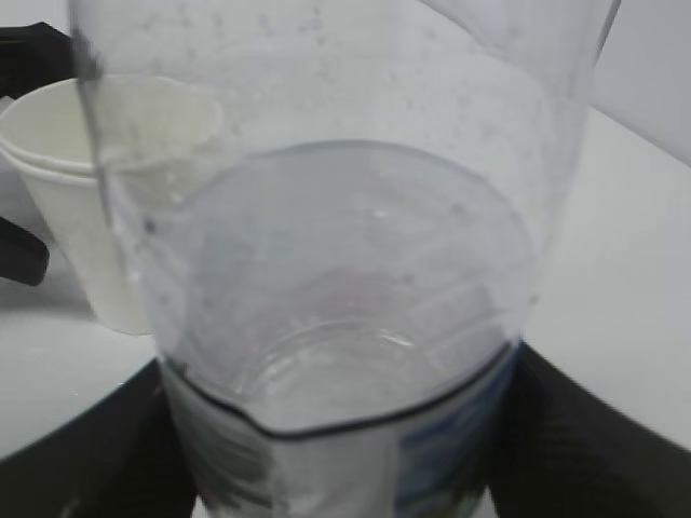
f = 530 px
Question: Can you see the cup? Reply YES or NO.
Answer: YES

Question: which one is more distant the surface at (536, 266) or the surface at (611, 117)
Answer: The surface at (611, 117)

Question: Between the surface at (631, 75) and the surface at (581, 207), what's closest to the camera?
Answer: The surface at (581, 207)

